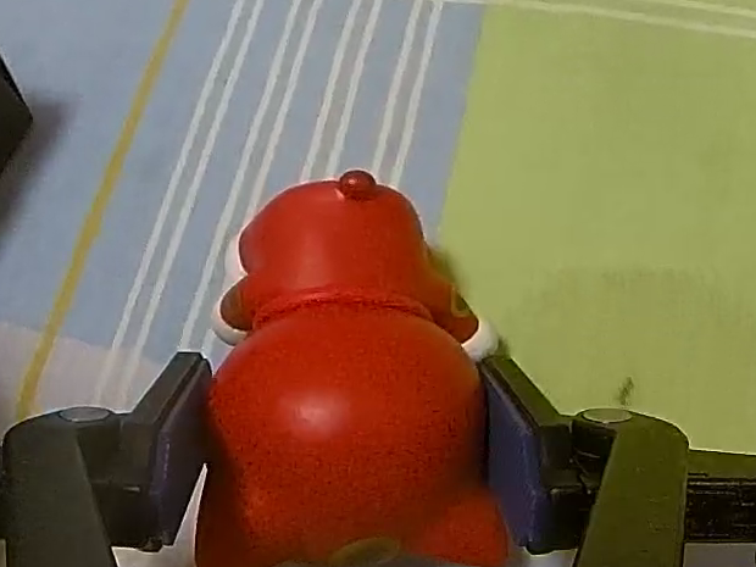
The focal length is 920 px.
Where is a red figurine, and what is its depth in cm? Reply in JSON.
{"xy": [348, 407], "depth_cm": 11.5}
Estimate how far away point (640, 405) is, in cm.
16.3
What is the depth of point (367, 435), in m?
0.113
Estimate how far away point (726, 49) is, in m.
0.198
